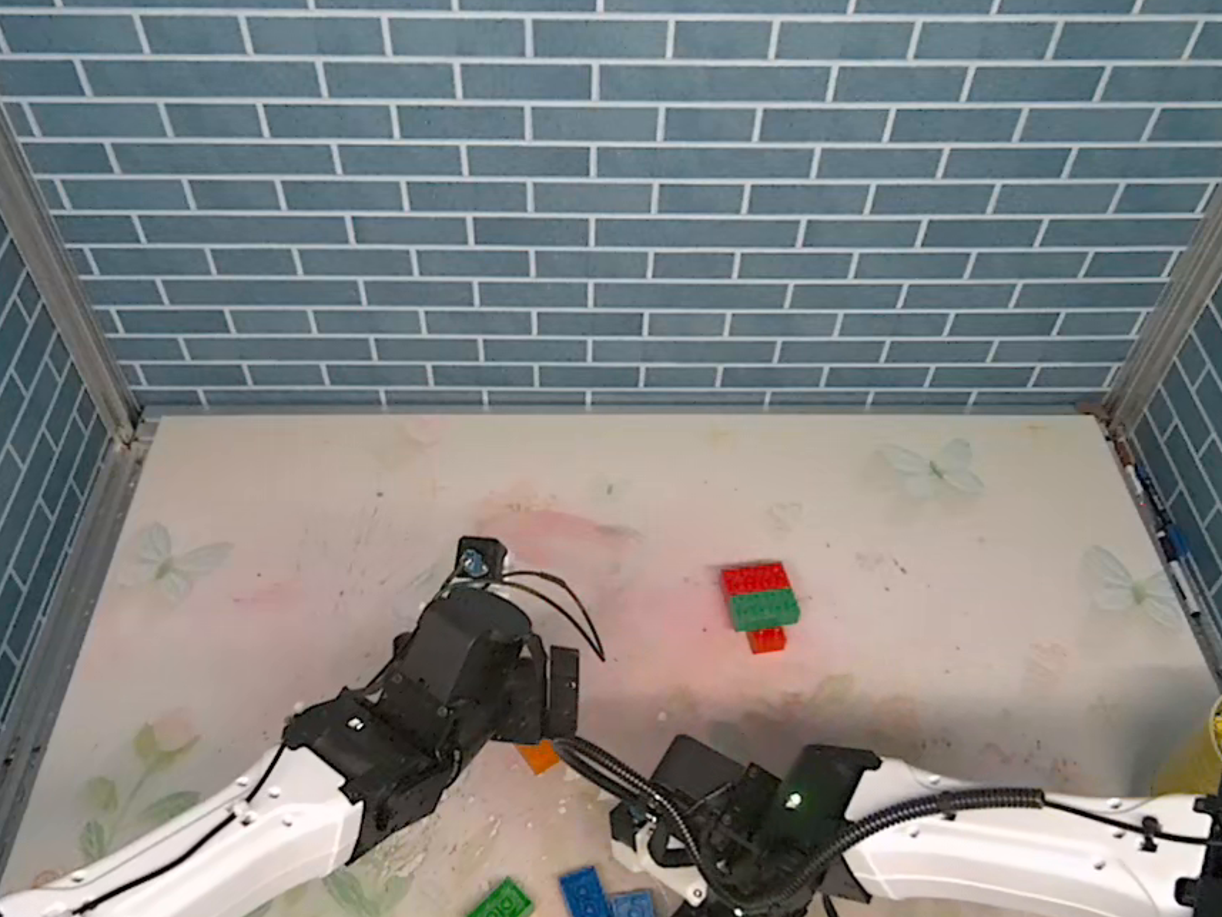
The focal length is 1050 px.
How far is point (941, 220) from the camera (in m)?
1.07
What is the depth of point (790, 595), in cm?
103.1
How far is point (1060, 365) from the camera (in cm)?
123.4
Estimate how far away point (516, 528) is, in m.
1.15
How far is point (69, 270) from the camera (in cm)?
109.9
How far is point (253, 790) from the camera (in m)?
0.54
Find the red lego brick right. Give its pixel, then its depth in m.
(759, 579), 1.039 m
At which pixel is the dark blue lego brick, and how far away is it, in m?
(589, 904), 0.856 m
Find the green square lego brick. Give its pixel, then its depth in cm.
(496, 916), 85.2 cm
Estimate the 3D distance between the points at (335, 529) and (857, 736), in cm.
57.5
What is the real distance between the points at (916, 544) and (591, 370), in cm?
41.5
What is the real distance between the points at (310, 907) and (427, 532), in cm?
40.6
